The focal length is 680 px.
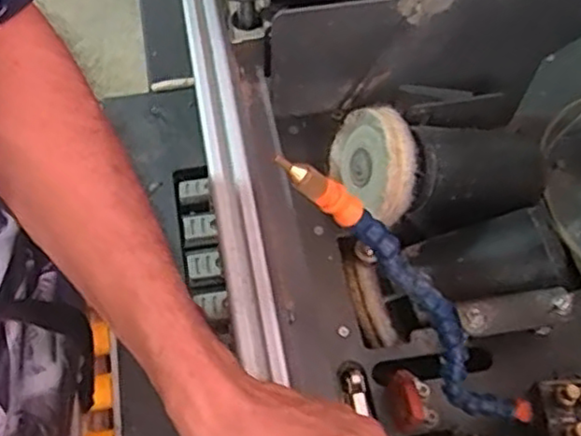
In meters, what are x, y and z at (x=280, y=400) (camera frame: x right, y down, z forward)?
(-0.006, 0.092, 0.353)

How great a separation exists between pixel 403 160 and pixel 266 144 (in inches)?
4.22

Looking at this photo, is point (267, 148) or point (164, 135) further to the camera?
point (164, 135)

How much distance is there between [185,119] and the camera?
681mm

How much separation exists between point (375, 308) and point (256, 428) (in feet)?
0.93

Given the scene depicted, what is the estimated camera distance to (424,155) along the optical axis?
553 mm

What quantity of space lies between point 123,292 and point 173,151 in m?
0.36

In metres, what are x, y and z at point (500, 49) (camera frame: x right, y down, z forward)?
(0.172, -0.140, 0.574)

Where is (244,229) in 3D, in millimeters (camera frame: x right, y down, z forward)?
(-32, 8, 474)

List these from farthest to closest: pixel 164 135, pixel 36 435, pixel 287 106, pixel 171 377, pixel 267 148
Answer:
pixel 164 135
pixel 287 106
pixel 267 148
pixel 36 435
pixel 171 377

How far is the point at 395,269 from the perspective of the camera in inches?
15.90

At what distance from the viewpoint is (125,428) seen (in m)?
0.54

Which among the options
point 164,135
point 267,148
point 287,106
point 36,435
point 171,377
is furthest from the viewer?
point 164,135

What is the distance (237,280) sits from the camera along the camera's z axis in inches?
17.95

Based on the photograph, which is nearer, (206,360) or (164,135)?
(206,360)

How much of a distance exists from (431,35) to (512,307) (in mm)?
225

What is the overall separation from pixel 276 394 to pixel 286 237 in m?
0.16

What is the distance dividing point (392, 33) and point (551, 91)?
28.7 centimetres

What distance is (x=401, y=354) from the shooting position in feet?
1.90

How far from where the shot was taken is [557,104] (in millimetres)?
744

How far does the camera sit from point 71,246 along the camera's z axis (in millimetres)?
338

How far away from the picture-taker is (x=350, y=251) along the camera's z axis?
24.38 inches
